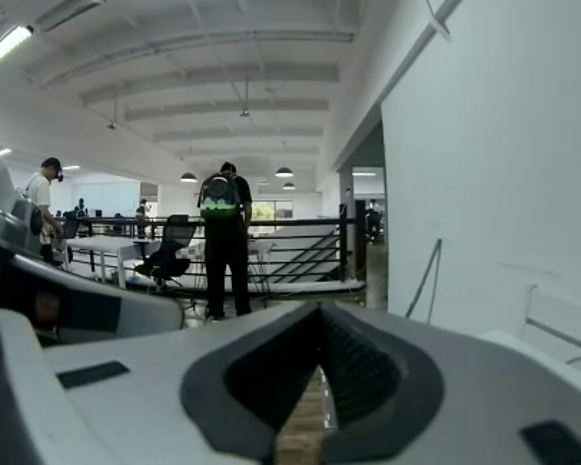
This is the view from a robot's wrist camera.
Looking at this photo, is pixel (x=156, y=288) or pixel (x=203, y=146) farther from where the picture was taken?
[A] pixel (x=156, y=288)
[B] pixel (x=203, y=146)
B
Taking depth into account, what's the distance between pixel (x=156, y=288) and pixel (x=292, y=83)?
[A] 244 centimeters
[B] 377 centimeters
B
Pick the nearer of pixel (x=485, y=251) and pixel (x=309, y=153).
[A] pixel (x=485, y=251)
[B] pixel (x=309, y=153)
A
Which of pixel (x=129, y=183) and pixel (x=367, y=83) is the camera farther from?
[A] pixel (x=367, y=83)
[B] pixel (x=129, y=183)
B
